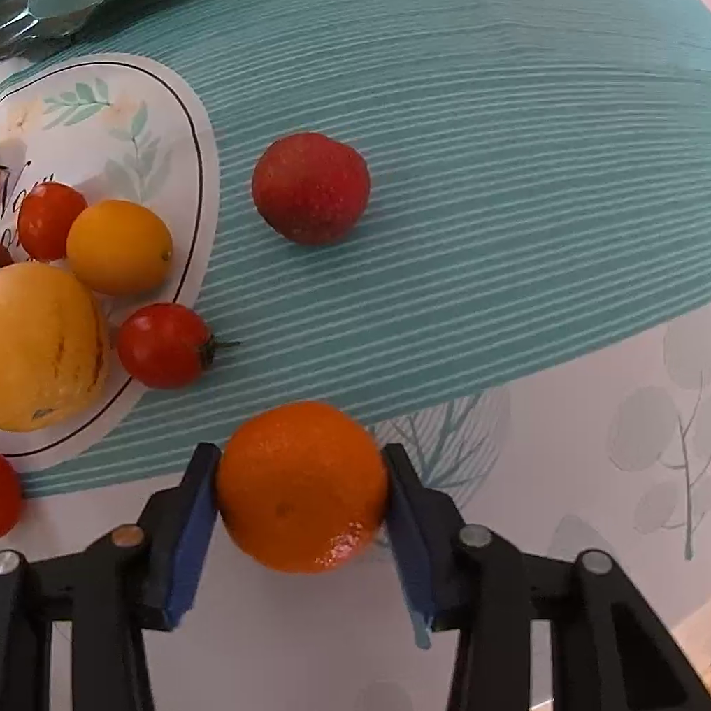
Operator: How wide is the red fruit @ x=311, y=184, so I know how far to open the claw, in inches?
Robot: 1.3 in
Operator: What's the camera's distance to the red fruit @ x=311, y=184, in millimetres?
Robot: 109 mm
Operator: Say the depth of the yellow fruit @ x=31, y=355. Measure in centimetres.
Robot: 10.1 cm
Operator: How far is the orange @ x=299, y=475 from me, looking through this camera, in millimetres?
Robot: 96 mm
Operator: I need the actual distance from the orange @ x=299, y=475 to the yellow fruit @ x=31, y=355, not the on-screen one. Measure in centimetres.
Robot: 7.8 cm
